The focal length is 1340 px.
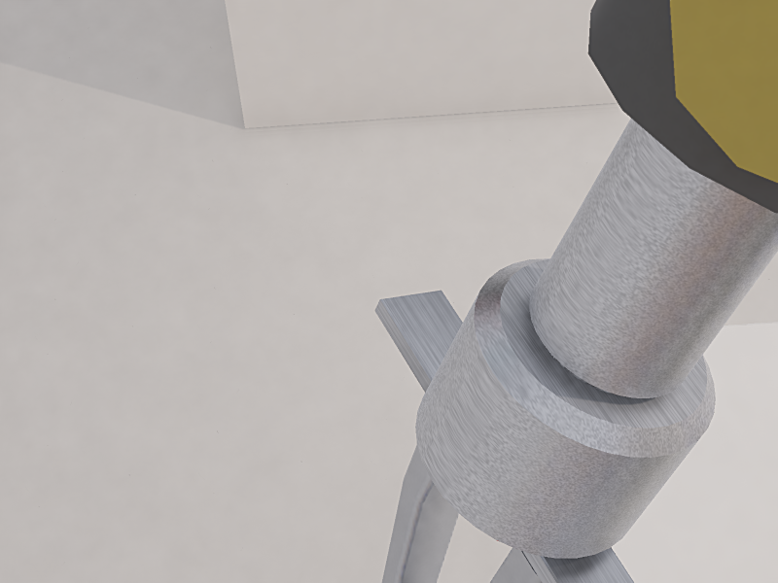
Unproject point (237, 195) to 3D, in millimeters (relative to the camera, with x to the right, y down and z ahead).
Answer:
(-213, -135, 1882)

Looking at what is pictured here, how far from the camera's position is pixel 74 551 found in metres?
1.61

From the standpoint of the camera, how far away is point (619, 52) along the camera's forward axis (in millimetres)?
258

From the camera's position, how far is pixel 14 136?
6.363ft

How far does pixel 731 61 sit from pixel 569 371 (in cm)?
11.3

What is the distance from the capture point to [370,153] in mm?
1920

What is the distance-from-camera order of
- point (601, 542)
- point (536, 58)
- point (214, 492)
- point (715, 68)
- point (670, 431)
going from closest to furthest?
point (715, 68), point (670, 431), point (601, 542), point (214, 492), point (536, 58)

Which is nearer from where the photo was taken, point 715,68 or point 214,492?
point 715,68

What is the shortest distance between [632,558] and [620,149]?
18.29 inches

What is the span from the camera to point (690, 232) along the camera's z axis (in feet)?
0.91

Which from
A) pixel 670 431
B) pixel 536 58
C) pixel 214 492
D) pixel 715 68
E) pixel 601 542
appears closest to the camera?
pixel 715 68

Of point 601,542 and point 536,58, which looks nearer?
point 601,542

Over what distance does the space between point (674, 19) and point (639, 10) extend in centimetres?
4.4

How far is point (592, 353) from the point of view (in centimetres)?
30.6

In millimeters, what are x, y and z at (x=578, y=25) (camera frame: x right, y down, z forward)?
(256, -360, 1810)

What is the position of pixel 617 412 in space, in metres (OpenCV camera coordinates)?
(0.053, 0.028, 0.311)

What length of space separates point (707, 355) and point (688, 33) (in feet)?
1.92

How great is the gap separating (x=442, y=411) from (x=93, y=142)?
5.495ft

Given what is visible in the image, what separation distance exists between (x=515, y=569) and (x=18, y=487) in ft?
4.60

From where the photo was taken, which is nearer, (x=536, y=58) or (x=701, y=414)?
(x=701, y=414)

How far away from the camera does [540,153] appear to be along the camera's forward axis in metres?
1.92

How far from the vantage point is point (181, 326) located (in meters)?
1.77

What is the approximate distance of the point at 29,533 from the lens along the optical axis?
5.329 feet
